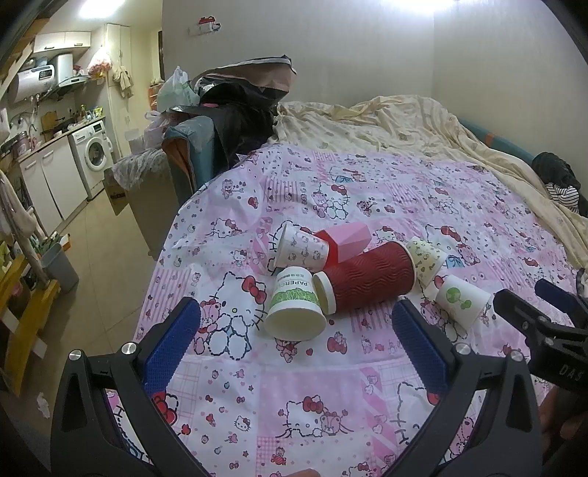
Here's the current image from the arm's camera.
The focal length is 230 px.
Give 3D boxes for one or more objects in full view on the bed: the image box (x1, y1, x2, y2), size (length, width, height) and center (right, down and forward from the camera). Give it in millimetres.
- white green paper cup: [264, 266, 326, 342], [86, 67, 61], [-6, 83, 274] mm

